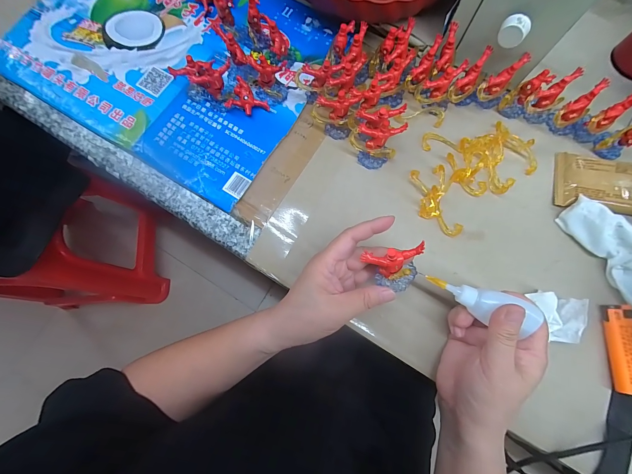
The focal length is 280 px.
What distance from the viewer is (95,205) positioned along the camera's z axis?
1.095m

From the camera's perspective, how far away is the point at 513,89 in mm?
332

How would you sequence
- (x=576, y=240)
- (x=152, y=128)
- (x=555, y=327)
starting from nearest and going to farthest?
(x=555, y=327), (x=576, y=240), (x=152, y=128)

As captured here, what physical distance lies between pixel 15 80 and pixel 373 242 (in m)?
0.500

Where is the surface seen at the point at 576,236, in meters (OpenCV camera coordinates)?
(0.276, -0.001, 0.297)

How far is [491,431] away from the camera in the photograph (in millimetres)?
223

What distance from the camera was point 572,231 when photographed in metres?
0.299

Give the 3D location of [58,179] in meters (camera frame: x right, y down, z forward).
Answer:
(-0.586, -0.132, 0.640)

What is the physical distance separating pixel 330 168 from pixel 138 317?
1060 mm

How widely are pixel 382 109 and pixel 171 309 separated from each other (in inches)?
41.99

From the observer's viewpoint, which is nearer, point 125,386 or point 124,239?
point 125,386

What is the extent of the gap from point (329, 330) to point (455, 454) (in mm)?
160

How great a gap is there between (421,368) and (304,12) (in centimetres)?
46.2

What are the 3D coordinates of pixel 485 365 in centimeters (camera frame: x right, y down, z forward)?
(13.3, 10.1, 22.1)

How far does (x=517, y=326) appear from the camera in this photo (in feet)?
0.715

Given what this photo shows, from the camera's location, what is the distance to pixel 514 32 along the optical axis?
0.277 m

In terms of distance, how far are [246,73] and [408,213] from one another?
0.819 ft

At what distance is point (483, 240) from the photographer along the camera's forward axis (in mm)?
304

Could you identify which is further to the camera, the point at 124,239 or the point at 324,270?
the point at 124,239

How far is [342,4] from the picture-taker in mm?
311

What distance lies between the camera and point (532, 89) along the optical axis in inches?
12.29

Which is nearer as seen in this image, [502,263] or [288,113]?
[502,263]

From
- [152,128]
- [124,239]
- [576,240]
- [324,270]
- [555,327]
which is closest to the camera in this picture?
[324,270]
